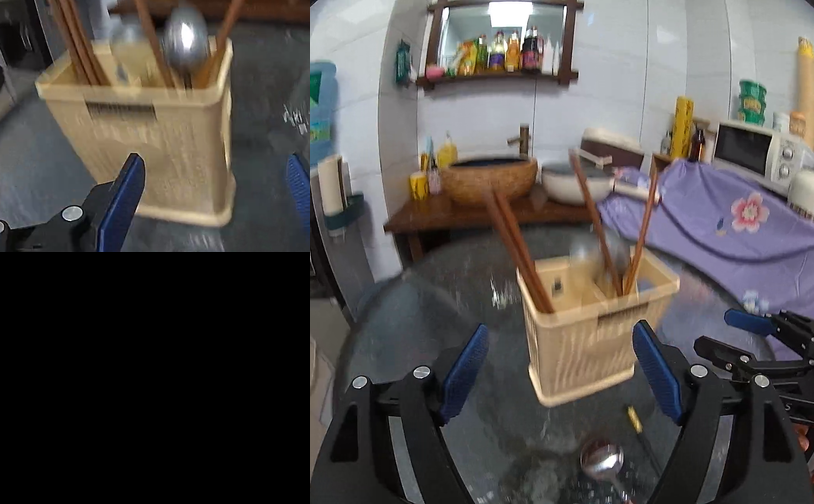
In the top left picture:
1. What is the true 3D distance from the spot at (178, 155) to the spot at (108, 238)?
12.6 cm
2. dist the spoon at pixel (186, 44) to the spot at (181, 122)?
6.6 cm
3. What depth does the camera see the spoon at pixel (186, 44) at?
20.4 cm
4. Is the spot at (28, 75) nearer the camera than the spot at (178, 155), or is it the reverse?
the spot at (178, 155)
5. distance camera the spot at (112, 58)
24.5 cm
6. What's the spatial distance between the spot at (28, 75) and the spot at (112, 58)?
94.0 cm
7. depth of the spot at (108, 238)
7.9 cm
